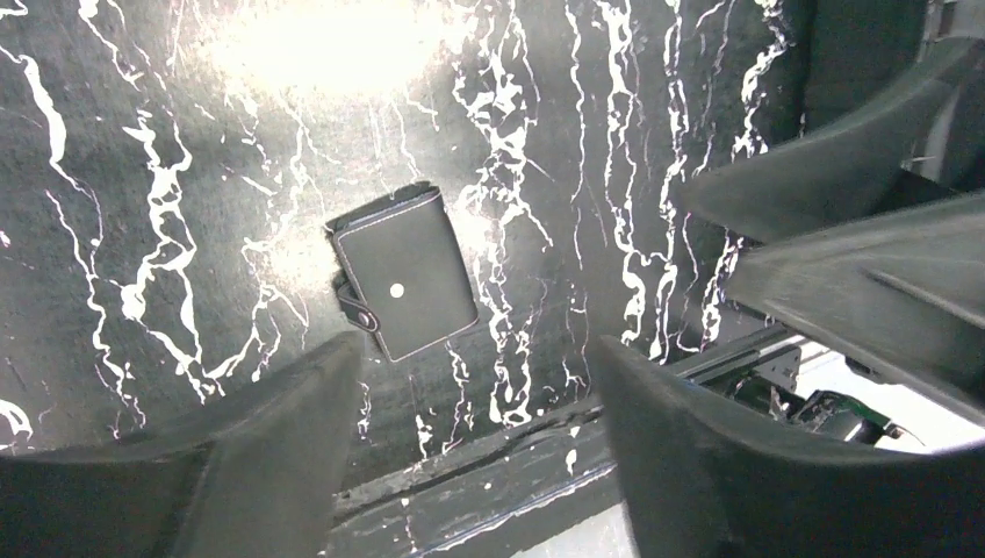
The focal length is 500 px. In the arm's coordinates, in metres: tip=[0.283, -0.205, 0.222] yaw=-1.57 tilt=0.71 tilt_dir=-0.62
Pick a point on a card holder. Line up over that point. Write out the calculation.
Card holder: at (404, 290)
Going straight down, the gripper lands at: (336, 222)
Gap right in the image ≈ 0.040 m
Gap up in the image ≈ -0.048 m
Image right, in the arm's axes = (cos(yaw), sin(yaw)) = (cos(-1.57), sin(-1.57)) = (0.001, -1.000)
Image up, in the arm's axes = (-sin(yaw), cos(yaw)) = (1.000, 0.001)
Move = gap right × image right + gap up × image up = 0.040 × (0.001, -1.000) + (-0.048) × (1.000, 0.001) = (-0.048, -0.040) m
Target = tip + move = (0.283, -0.205) + (-0.048, -0.040) = (0.235, -0.245) m
Distance to move = √((-0.048)² + (-0.040)²) = 0.062 m
Lined up before the move (within 0.02 m)? 0.062 ≥ 0.02, so no
